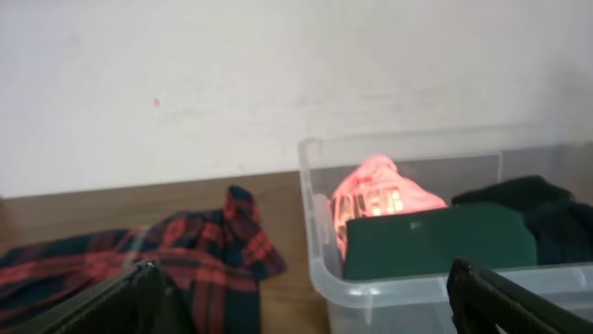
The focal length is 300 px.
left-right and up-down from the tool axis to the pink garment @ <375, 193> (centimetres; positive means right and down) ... 9.7, 12.5
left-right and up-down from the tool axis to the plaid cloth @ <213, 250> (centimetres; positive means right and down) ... -10.0, 16.9
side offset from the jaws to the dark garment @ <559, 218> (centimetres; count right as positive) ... 29.8
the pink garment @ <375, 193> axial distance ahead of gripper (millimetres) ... 257
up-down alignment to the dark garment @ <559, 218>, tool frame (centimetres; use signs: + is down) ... 13.0
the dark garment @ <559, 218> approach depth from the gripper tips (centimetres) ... 21.0
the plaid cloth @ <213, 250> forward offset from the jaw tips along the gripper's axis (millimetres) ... 203
